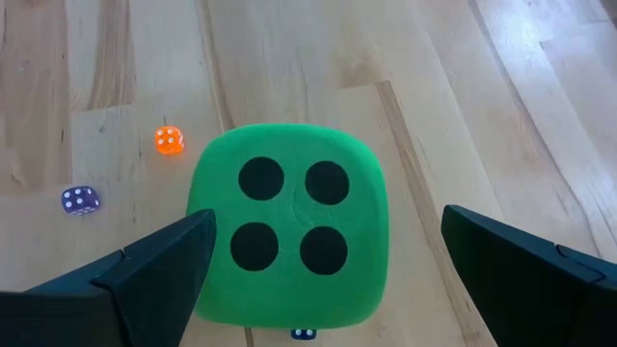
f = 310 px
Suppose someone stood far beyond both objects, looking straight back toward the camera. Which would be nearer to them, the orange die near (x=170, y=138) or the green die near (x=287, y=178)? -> The orange die
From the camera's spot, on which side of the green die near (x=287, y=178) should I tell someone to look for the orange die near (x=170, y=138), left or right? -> Left
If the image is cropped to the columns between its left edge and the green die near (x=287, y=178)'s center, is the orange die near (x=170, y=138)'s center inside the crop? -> Yes
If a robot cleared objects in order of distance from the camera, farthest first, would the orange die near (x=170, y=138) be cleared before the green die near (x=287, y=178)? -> Yes
